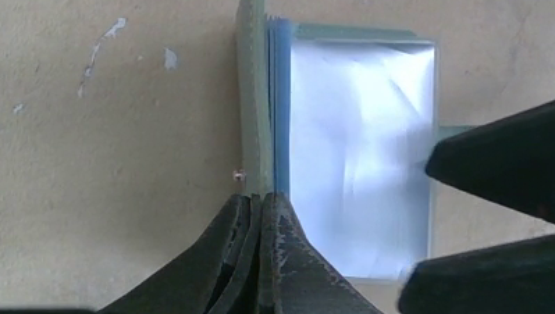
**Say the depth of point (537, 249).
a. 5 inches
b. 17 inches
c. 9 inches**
a

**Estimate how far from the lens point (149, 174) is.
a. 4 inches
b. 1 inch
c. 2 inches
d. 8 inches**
d

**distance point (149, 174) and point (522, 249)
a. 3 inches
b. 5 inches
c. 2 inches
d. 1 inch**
b

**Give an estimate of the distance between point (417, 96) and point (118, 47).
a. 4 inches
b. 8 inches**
a

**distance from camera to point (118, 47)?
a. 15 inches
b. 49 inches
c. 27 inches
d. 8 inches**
d

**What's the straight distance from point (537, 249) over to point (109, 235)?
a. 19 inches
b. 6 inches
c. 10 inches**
b

